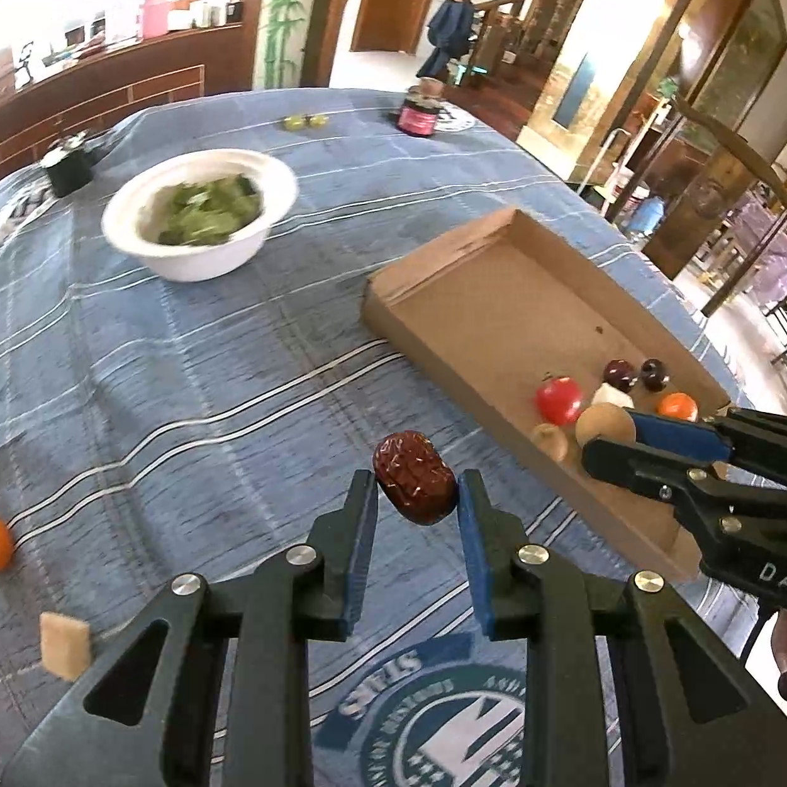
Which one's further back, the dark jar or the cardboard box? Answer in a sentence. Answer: The dark jar is deeper.
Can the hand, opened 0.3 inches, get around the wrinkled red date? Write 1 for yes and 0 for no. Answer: 0
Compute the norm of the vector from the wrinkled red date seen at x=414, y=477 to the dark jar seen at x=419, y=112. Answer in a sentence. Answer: My estimate is 21 inches.
